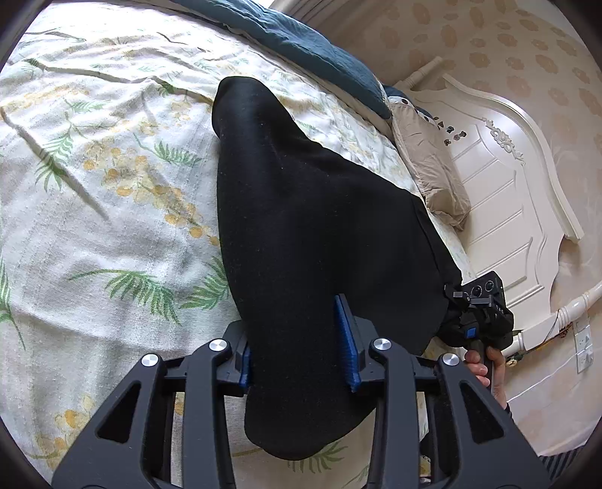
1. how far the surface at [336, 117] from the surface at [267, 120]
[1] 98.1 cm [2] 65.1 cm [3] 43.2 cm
3
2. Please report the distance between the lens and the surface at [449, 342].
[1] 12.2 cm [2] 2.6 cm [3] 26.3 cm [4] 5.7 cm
3
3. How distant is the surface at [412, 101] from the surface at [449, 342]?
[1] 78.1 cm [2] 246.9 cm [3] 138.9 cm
3
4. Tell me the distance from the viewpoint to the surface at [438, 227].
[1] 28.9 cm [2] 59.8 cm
2
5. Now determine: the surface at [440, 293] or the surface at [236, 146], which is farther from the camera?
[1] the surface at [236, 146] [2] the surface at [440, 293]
2
